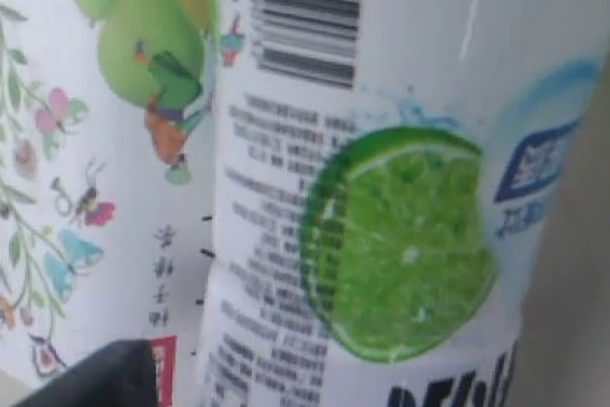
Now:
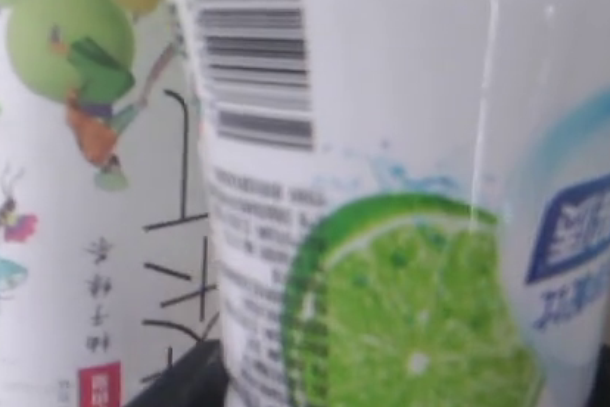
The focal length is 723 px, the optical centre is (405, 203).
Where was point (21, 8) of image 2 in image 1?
[112, 22]
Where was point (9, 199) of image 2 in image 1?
[91, 188]
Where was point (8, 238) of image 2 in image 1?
[88, 222]
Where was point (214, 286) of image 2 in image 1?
hidden
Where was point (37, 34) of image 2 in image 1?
[124, 46]
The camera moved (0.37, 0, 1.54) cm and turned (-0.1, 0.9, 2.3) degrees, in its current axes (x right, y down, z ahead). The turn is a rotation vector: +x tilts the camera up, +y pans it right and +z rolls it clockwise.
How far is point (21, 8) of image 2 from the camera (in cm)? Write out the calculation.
Match in image 1: (112, 22)
Lens distortion: small
With the camera's turn undone = (112, 22) rotated by (0.1, -0.9, -2.3) degrees = (91, 32)
Shift in x = 91 - 21 = 70 px
Pixels from centre = 91 - 405 = -314 px
Depth = (focal length × move right - pixels from centre × move ahead) / shift = (723 × 0.37 - (-314) × 1.54) / 70 = (267.51 - (-483.56)) / 70 = 751.07 / 70 = 10.7 cm
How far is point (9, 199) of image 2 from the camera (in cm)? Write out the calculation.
Match in image 1: (91, 188)
Lens distortion: small
With the camera's turn undone = (91, 188) rotated by (0.1, -0.9, -2.3) degrees = (77, 200)
Shift in x = 77 - 9 = 68 px
Pixels from centre = 77 - 405 = -328 px
Depth = (focal length × move right - pixels from centre × move ahead) / shift = (723 × 0.37 - (-328) × 1.54) / 68 = (267.51 - (-505.12)) / 68 = 772.63 / 68 = 11.4 cm
